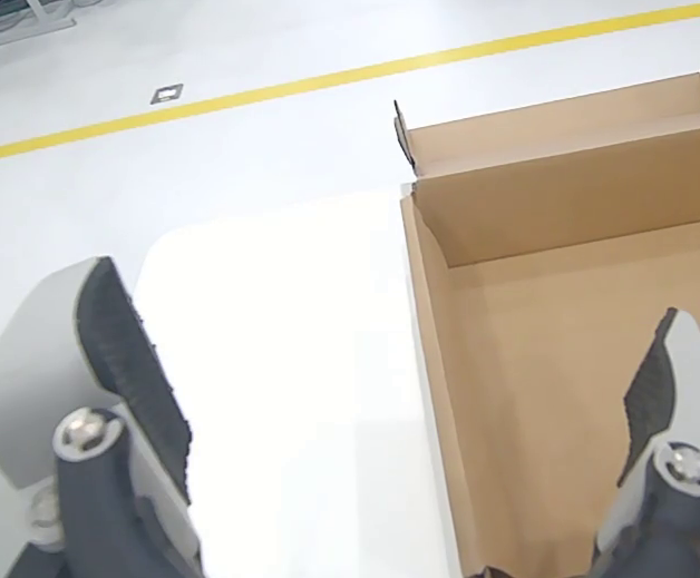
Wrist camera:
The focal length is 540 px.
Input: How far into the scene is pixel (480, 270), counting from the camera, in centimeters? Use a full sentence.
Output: The depth of pixel (480, 270) is 34.8 cm.
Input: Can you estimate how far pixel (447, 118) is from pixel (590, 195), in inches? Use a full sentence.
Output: The vector from pixel (590, 195) to pixel (447, 118) has a length of 52.0 in.
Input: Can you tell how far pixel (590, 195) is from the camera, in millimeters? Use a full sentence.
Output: The depth of pixel (590, 195) is 326 mm.
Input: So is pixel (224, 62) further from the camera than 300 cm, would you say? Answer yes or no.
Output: No
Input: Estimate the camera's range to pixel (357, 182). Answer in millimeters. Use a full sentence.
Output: The range from the camera to pixel (357, 182) is 1461 mm.
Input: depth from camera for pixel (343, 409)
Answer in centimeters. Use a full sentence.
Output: The camera is separated from pixel (343, 409) by 30.9 cm.
